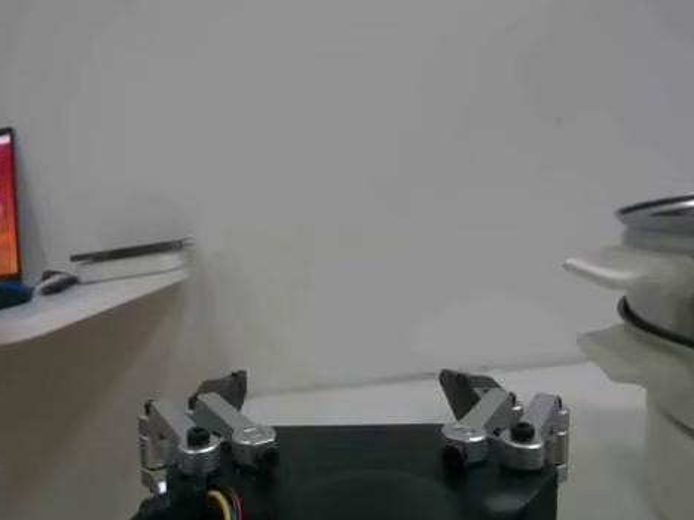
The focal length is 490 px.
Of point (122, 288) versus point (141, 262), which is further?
point (141, 262)

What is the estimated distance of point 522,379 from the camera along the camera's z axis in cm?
64.4

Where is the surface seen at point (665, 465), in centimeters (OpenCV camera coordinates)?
(20.9, 13.6, 33.0)

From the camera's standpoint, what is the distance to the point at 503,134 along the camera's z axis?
25.56 inches

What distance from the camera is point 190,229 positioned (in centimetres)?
70.7

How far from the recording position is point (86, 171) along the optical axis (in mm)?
719

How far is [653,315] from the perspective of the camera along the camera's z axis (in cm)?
31.4

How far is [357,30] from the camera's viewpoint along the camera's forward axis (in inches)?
25.79

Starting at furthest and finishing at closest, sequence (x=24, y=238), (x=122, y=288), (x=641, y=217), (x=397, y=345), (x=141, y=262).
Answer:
(x=24, y=238) → (x=397, y=345) → (x=141, y=262) → (x=122, y=288) → (x=641, y=217)

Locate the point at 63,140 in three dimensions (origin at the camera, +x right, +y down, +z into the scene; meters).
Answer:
(-0.434, -0.183, 0.720)

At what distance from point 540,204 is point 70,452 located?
0.819 metres

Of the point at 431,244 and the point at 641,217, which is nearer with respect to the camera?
the point at 641,217

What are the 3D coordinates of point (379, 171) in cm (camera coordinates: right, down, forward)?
(4.3, -12.0, 67.0)

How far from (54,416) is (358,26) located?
765 millimetres

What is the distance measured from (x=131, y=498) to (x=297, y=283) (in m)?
0.459

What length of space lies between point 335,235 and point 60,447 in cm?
58.1

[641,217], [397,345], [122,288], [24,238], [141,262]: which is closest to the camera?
[641,217]

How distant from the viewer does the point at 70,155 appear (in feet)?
2.364

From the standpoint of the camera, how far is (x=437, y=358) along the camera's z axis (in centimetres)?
69.2

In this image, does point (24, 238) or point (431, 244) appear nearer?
point (431, 244)

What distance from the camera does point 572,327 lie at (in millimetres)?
670

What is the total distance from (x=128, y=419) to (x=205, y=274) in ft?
0.904

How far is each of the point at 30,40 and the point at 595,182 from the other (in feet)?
2.743
